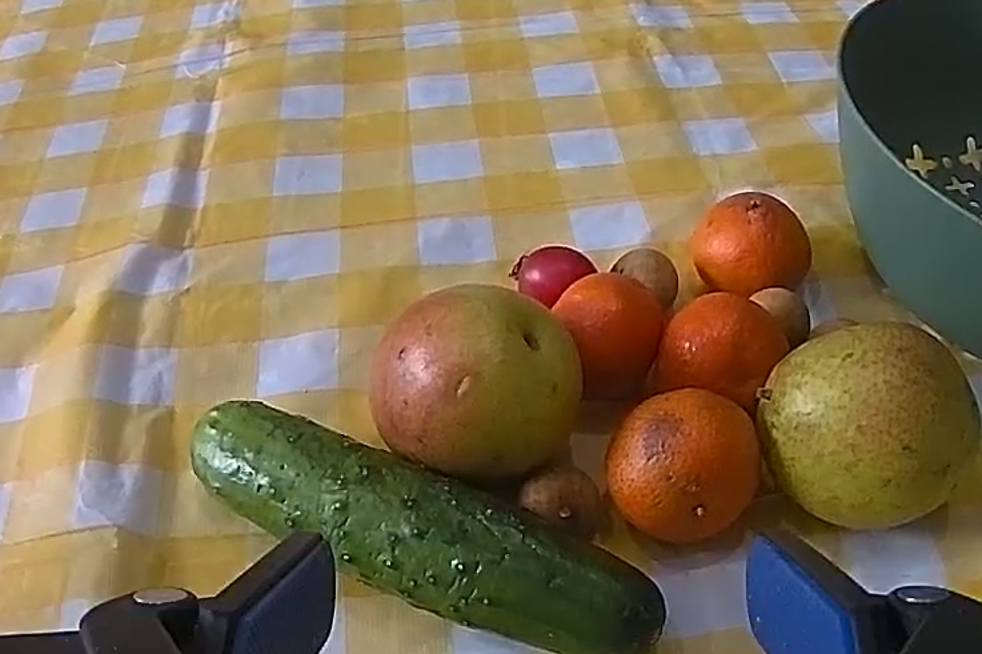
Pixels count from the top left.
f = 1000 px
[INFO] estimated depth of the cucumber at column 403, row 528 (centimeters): 27.0
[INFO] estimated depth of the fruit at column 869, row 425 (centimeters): 26.7
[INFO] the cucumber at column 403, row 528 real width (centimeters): 3.6
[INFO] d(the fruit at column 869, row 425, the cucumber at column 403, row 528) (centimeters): 13.3
